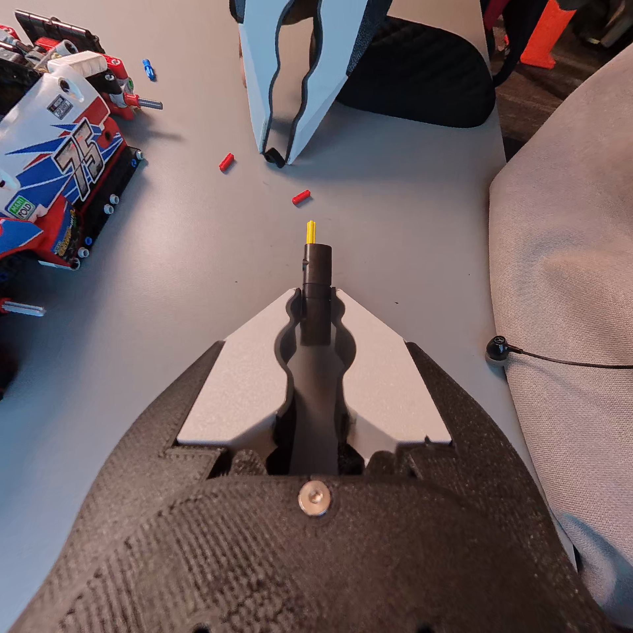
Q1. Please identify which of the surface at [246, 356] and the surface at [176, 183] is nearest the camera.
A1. The surface at [246, 356].

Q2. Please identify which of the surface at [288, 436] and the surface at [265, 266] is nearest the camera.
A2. The surface at [288, 436].

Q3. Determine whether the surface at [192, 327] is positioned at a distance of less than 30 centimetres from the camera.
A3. Yes.

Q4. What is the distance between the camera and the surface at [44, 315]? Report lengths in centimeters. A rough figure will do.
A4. 14 centimetres.

